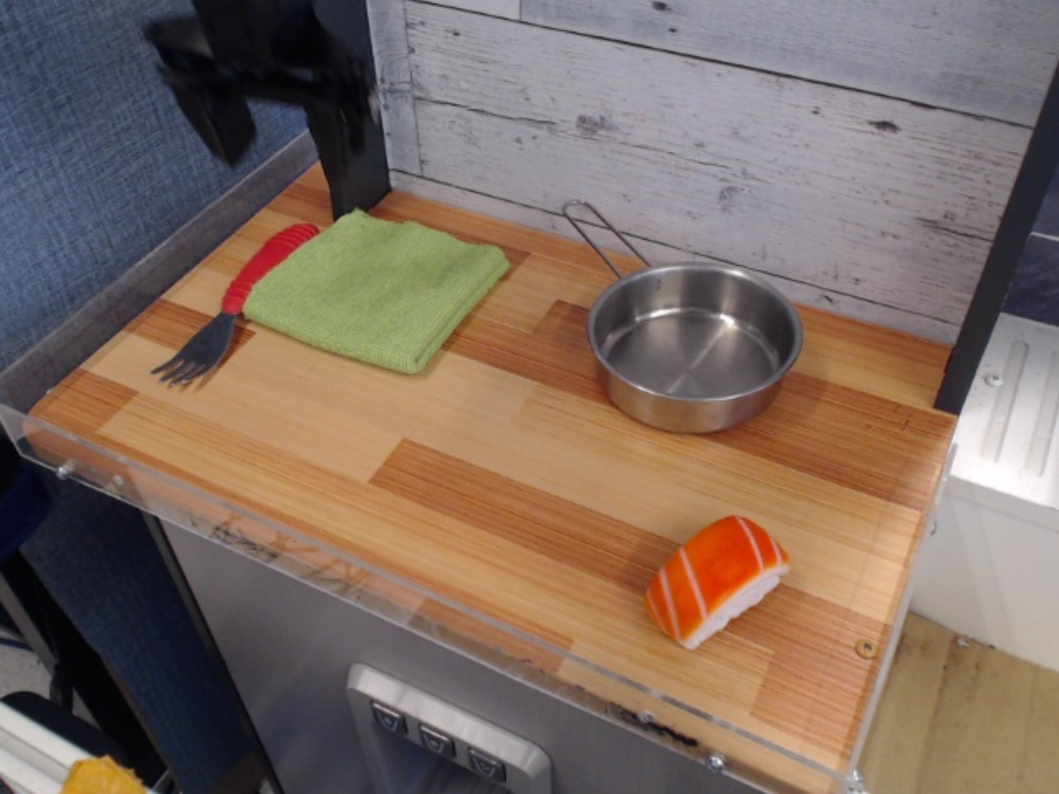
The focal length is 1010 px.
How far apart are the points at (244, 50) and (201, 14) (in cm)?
2.0
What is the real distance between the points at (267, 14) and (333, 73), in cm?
3.3
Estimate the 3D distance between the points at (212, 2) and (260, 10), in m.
0.018
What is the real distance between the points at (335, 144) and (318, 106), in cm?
2.0
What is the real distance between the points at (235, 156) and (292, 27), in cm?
7.8
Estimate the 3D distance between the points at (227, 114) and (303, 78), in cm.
4.9
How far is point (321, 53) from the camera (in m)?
0.411
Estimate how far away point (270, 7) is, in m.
0.398
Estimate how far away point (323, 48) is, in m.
0.412
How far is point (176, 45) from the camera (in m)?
0.419
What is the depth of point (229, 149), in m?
0.464
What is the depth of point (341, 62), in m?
0.408
